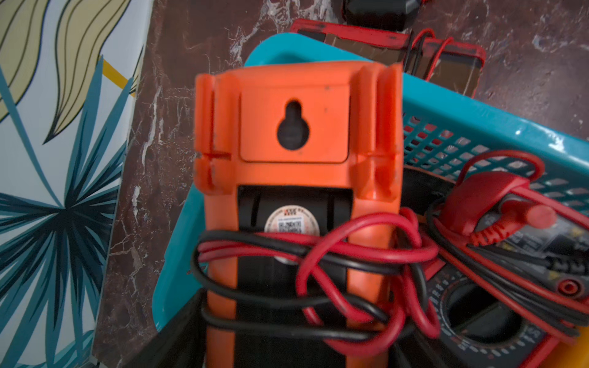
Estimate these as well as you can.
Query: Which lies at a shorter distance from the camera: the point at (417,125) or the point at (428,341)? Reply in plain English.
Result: That's the point at (428,341).
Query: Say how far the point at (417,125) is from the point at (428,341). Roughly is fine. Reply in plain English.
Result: About 12 cm.
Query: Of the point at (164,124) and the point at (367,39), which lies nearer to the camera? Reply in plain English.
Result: The point at (367,39) is nearer the lens.
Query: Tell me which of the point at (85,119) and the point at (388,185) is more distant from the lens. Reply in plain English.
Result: The farther one is the point at (85,119).
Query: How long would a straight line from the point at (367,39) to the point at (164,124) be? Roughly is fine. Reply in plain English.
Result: Close to 30 cm.
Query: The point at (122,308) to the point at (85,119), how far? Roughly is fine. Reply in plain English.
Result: Just about 29 cm.
